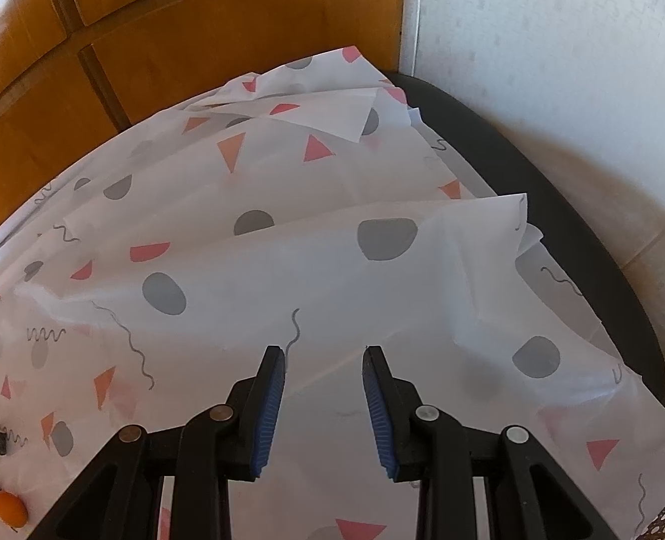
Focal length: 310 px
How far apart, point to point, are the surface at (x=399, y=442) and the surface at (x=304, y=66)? Around 28.8cm, point to point.
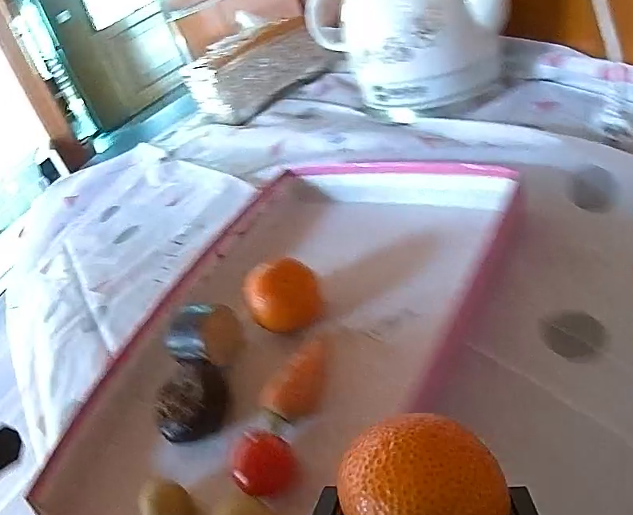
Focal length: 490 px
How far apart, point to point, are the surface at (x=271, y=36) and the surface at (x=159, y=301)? Around 46.8cm, point to point.
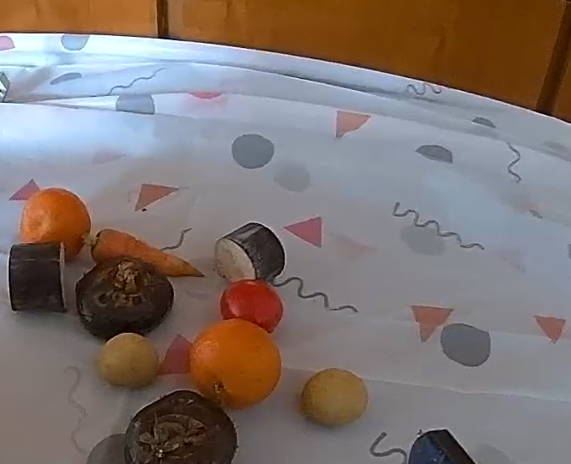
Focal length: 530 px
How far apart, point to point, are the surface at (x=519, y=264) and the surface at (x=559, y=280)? Around 3.1cm, point to point.
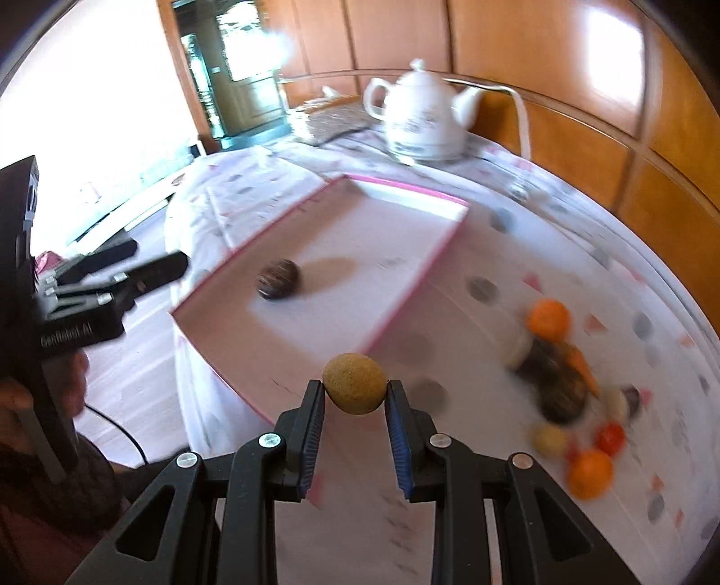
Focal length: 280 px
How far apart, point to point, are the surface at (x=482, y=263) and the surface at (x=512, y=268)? Around 3.5cm, point to point.
